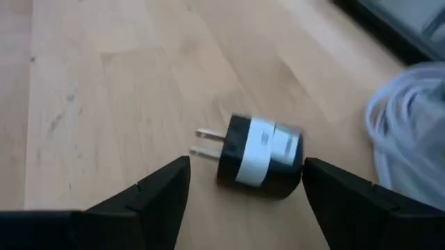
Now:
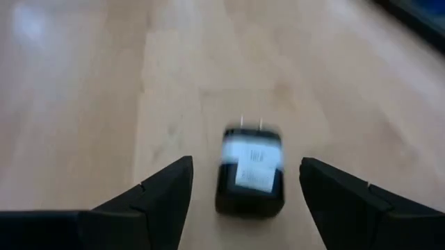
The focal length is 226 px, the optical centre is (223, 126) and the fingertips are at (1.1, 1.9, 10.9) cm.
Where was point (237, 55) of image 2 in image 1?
[142, 13]
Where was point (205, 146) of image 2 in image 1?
[110, 111]
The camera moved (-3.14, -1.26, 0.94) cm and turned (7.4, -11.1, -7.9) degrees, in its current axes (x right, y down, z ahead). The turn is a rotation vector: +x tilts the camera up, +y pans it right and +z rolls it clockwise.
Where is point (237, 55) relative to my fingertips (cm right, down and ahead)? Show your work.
Same point in image 1: (142, 13)
Lens distortion: small
Corrected for the turn = (142, 13) rotated by (-7.4, 11.1, 7.9) degrees = (204, 45)
Disparity in x = 204 - 237 = -33 px
Pixels from centre = 204 - 223 = -19 px
Depth = (focal length * move right - pixels from centre * move ahead) / disparity = (226 * (-3.14) - (-19) * 0.94) / (-33) = (-709.64 - (-17.86)) / (-33) = -691.78 / (-33) = 21.0 cm
Right of the camera = (x - centre x) * depth / focal length = (237 - 223) * 21.0 / 226 = 1.3 cm
Down from the camera = (y - centre y) * depth / focal length = (55 - 126) * 21.0 / 226 = -6.6 cm
From the fingertips = (right, down, depth) - fingertips = (1.3, -6.6, 21.0) - (1.1, 1.9, 10.9) = (0.2, -8.5, 10.1) cm
If I closed now, would that point be between the fingertips? no
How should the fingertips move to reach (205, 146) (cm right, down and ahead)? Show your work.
Same point in image 1: (110, 111)
Lens distortion: small
Corrected for the turn = (110, 111) rotated by (-7.4, 11.1, 7.9) degrees = (162, 129)
Disparity in x = 162 - 205 = -43 px
Pixels from centre = 162 - 223 = -61 px
Depth = (focal length * move right - pixels from centre * move ahead) / disparity = (226 * (-3.14) - (-61) * 0.94) / (-43) = (-709.64 - (-57.34)) / (-43) = -652.3 / (-43) = 15.2 cm
Right of the camera = (x - centre x) * depth / focal length = (205 - 223) * 15.2 / 226 = -1.2 cm
Down from the camera = (y - centre y) * depth / focal length = (146 - 126) * 15.2 / 226 = 1.3 cm
From the fingertips = (right, down, depth) - fingertips = (-1.2, 1.3, 15.2) - (1.1, 1.9, 10.9) = (-2.3, -0.6, 4.3) cm
If I closed now, would that point be between the fingertips? no
